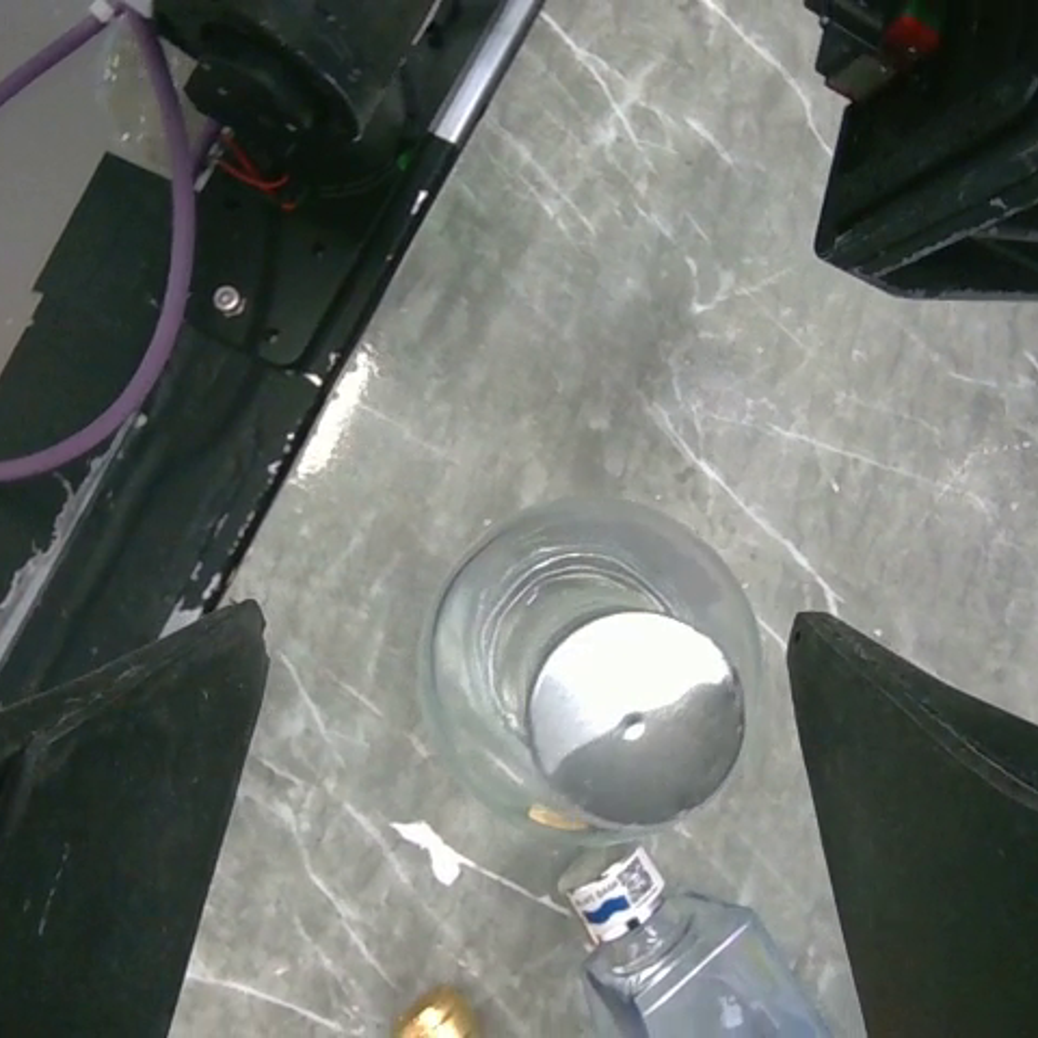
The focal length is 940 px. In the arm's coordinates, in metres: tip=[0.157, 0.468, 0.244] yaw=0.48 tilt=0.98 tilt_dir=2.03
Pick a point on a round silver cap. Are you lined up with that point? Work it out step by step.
Round silver cap: pixel (639, 697)
Spot straight below the gripper: (532, 623)
Offset right in the image ≈ 0.018 m
Offset up in the image ≈ -0.009 m
Image right, in the arm's axes = (cos(yaw), sin(yaw)) = (cos(0.48), sin(0.48)) = (0.887, 0.462)
Image up, in the arm's axes = (-sin(yaw), cos(yaw)) = (-0.462, 0.887)
Move = offset right × image right + offset up × image up = 0.018 × (0.887, 0.462) + (-0.009) × (-0.462, 0.887) = (0.020, 0.000) m
New position = tip + move = (0.157, 0.468) + (0.020, 0.000) = (0.177, 0.468) m
Length of the move = √(0.020² + 0.000²) = 0.02000 m
Lined up (within 0.02 m)? 0.02000 ≥ 0.02, so no
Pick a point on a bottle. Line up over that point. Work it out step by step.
Bottle: pixel (690, 978)
Spot straight below the gripper: (532, 623)
Offset right in the image ≈ 0.052 m
Offset up in the image ≈ -0.113 m
Image right, in the arm's axes = (cos(yaw), sin(yaw)) = (cos(0.48), sin(0.48)) = (0.887, 0.462)
Image up, in the arm's axes = (-sin(yaw), cos(yaw)) = (-0.462, 0.887)
Move = offset right × image right + offset up × image up = 0.052 × (0.887, 0.462) + (-0.113) × (-0.462, 0.887) = (0.098, -0.076) m
New position = tip + move = (0.157, 0.468) + (0.098, -0.076) = (0.255, 0.392) m
Length of the move = √(0.098² + (-0.076)²) = 0.124 m
Lined up to begin with (within 0.02 m)? 0.124 ≥ 0.02, so no
